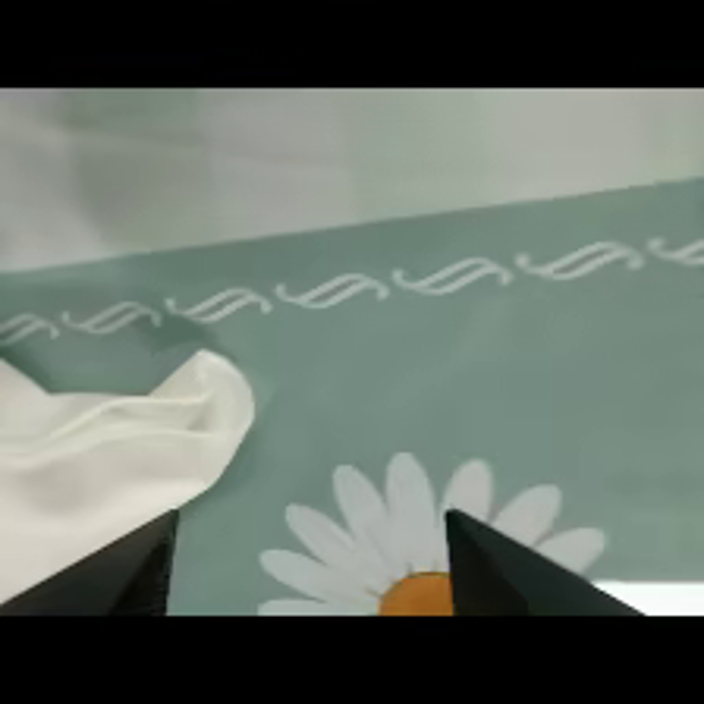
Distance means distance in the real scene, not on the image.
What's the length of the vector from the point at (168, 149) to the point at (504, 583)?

15.3 centimeters.

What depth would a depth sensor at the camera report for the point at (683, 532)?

21.8 centimeters.

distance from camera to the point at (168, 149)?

21.5 centimeters.

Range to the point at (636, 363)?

20.8 centimeters.

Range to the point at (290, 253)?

21.6 centimeters.

